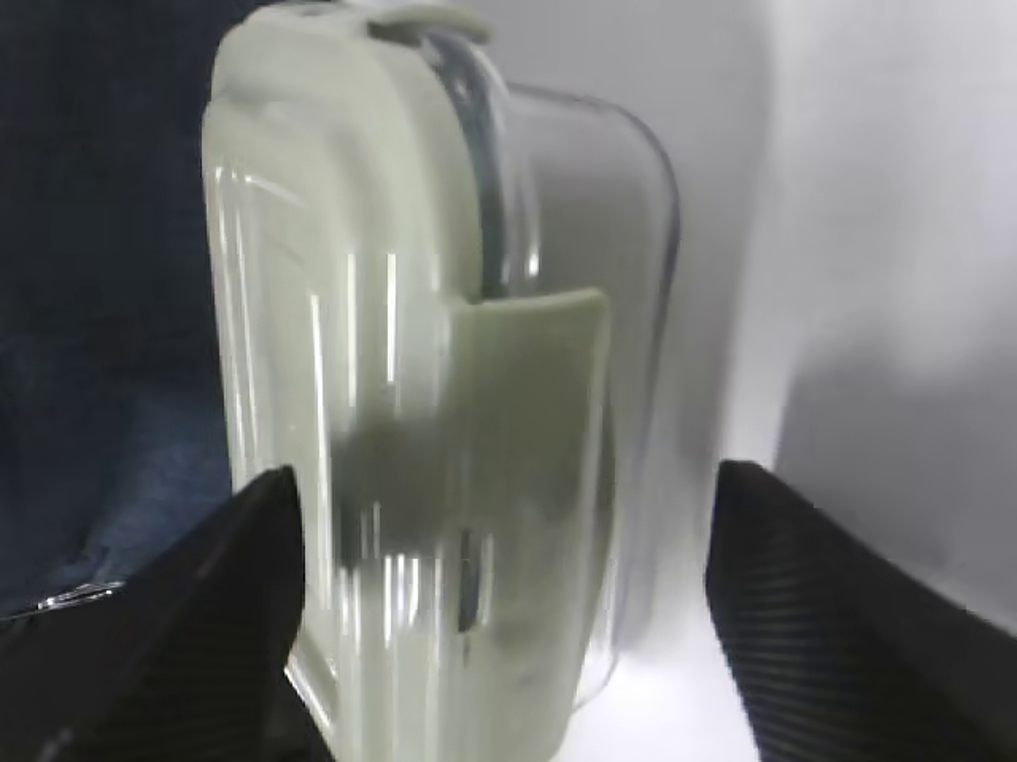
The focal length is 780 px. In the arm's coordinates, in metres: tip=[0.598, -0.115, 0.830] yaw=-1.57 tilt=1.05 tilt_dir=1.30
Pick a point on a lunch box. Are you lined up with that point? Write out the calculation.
Lunch box: at (431, 399)
Going straight down, the gripper lands at: (504, 515)
Offset right in the picture ≈ 0.009 m, after correcting for the viewing angle (in raw pixels, the point is left of the landing spot)
Offset up in the picture ≈ 0.023 m
Picture right, in the arm's axes = (cos(yaw), sin(yaw)) = (cos(-1.57), sin(-1.57)) = (0.001, -1.000)
Picture up, in the arm's axes = (-sin(yaw), cos(yaw)) = (1.000, 0.001)
Move = offset right * picture right + offset up * picture up = 0.009 * (0.001, -1.000) + 0.023 * (1.000, 0.001) = (0.023, -0.009) m
Goal = tip + move = (0.598, -0.115) + (0.023, -0.009) = (0.621, -0.124) m
Length of the move = sqrt(0.023^2 + (-0.009)^2) = 0.025 m
Lined up (within 0.02 m)? 0.025 >= 0.02, so no
